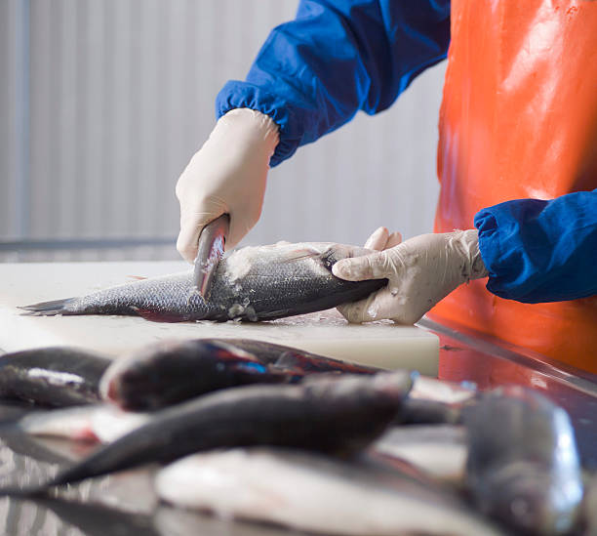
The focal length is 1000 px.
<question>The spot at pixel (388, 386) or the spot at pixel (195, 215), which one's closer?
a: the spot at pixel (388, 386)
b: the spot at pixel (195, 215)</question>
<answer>a</answer>
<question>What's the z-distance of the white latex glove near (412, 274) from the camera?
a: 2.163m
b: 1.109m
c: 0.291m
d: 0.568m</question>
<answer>b</answer>
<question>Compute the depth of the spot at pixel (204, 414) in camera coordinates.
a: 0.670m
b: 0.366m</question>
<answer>a</answer>
